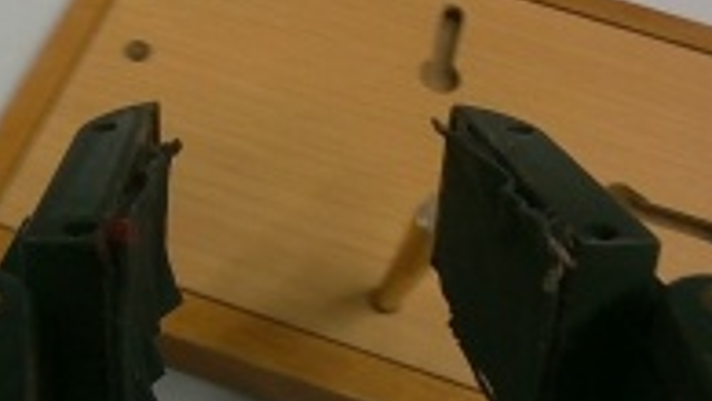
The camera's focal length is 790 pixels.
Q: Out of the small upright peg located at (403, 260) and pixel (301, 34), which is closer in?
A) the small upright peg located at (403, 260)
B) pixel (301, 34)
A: A) the small upright peg located at (403, 260)
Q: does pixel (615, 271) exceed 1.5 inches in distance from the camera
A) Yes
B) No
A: A) Yes
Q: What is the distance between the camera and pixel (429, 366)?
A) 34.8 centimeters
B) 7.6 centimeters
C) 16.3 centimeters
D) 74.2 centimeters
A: C) 16.3 centimeters
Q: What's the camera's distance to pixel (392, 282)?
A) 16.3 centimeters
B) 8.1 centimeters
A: A) 16.3 centimeters
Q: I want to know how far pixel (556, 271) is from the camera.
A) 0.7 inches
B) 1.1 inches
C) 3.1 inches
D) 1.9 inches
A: C) 3.1 inches
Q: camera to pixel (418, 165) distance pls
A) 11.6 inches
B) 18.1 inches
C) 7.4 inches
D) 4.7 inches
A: C) 7.4 inches
